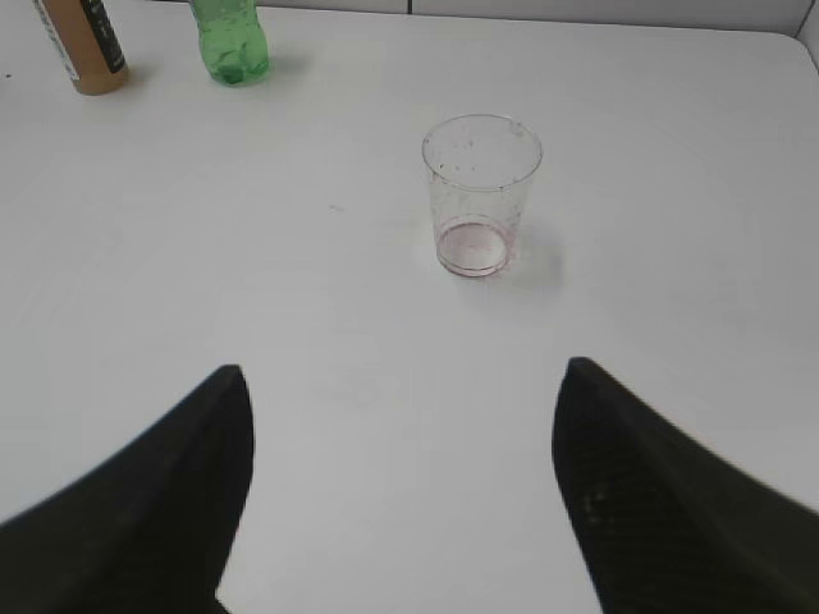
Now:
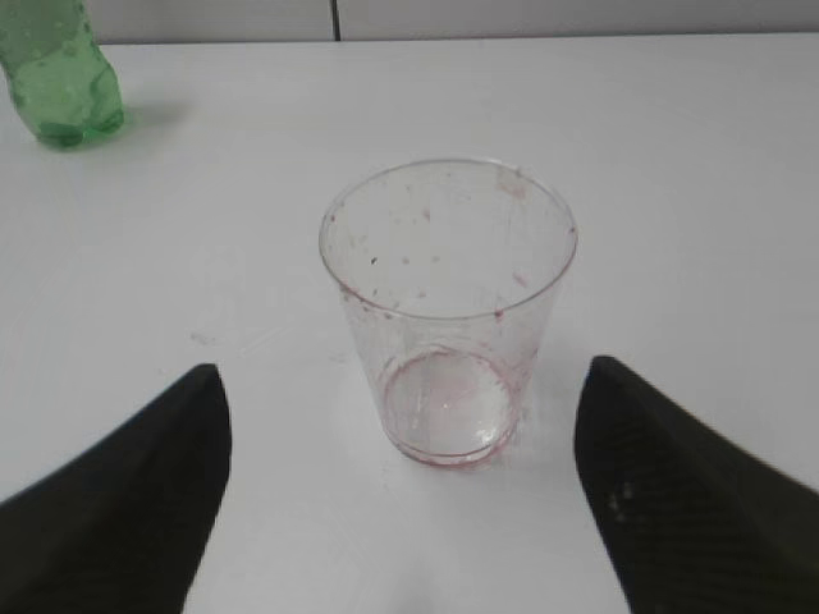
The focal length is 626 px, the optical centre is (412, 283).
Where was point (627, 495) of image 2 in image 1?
on the gripper
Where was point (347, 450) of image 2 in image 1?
[418, 268]
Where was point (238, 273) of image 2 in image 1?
[352, 172]
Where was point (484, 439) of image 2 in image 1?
[491, 263]
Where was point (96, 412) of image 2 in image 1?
[281, 241]
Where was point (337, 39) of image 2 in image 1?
[409, 12]
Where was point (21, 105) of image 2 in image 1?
[205, 51]
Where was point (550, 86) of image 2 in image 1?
[558, 60]
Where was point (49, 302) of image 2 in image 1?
[242, 181]
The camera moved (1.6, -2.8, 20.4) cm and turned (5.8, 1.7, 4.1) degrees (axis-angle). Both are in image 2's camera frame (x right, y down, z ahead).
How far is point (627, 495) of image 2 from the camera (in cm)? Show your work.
Same point in image 1: it moves with the camera, so can't triangulate
Depth: about 10.1 cm
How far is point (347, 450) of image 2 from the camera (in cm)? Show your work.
Same point in image 1: (418, 268)
Lens distortion: small
Without the rotation = (418, 268) rotated by (-5.8, -1.7, -4.1) degrees = (401, 332)
Shift in y = 332 - 450 = -118 px
Pixels from centre = 332 - 283 = 49 px
Depth = (focal length * move down - pixels from centre * move ahead) / shift = (626 * (-2.8) - 49 * 20.4) / (-118) = (-1752.8 - 999.6) / (-118) = -2752.4 / (-118) = 23.3 cm
